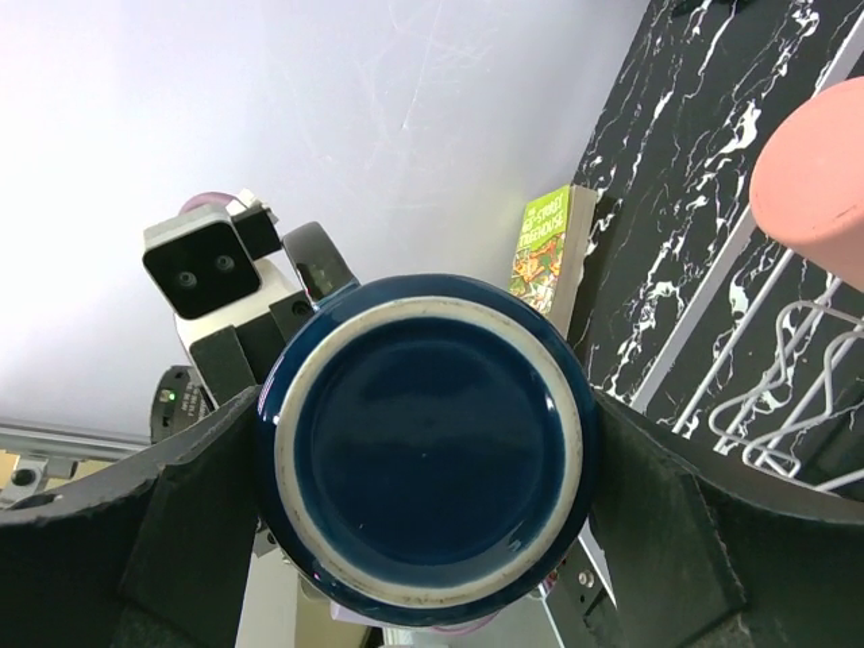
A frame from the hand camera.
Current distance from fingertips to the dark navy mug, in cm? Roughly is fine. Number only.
3
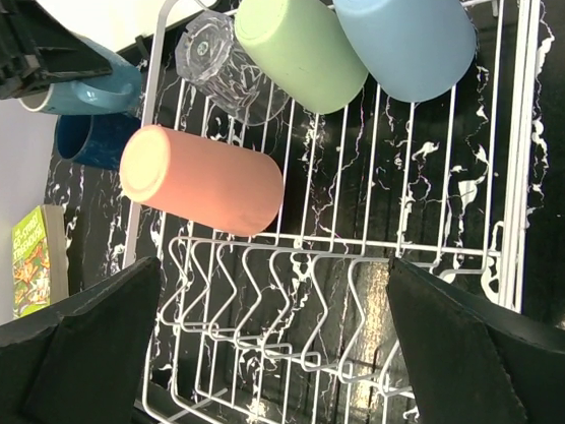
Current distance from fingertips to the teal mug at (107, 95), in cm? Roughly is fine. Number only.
31
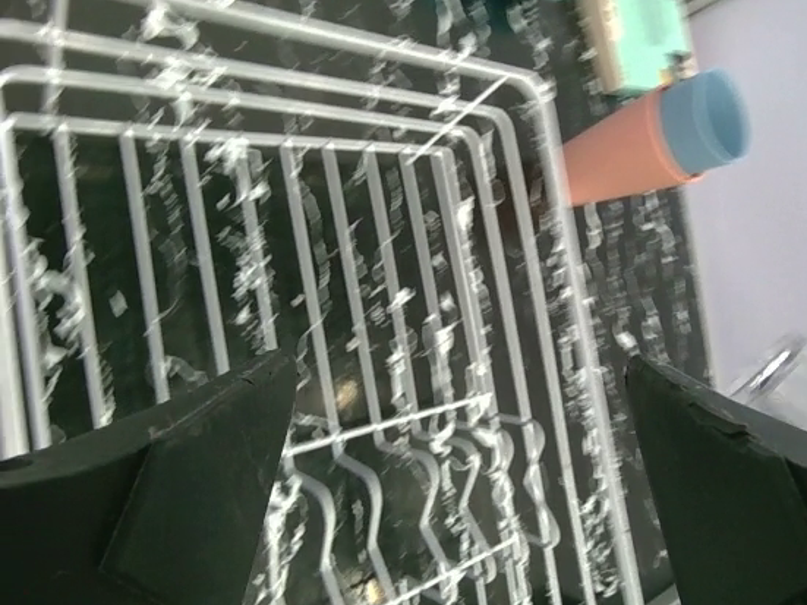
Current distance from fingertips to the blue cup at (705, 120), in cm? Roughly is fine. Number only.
38
